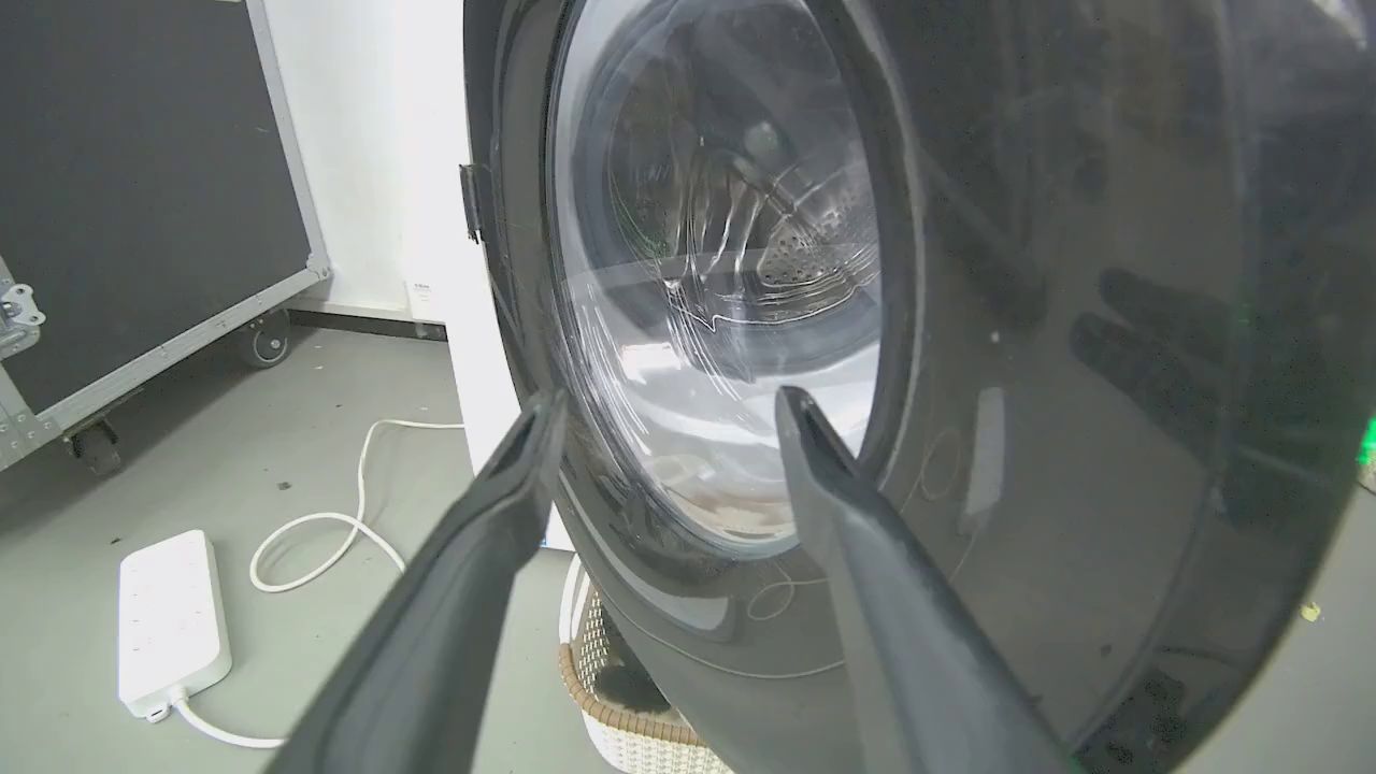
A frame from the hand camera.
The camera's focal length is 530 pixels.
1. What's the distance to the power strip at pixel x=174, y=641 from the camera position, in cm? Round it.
55
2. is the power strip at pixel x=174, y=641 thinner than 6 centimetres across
nope
